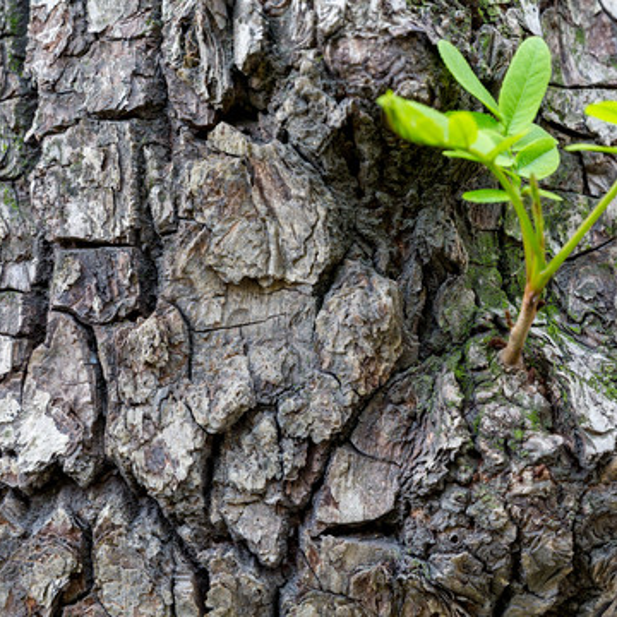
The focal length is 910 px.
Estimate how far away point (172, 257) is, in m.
0.275
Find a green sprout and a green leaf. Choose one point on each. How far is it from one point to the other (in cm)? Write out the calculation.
Green sprout: pixel (540, 149), depth ≈ 24.5 cm
Green leaf: pixel (525, 84), depth ≈ 24.8 cm
Difference across the image ≈ 1.9 cm
Depth difference = 24.8 − 24.5 = 0.3 cm
Straight-line distance = √(difference across the image² + depth difference²) = √(1.9² + 0.3²) = 1.9 cm
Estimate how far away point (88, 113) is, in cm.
28.2
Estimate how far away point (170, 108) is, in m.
0.281
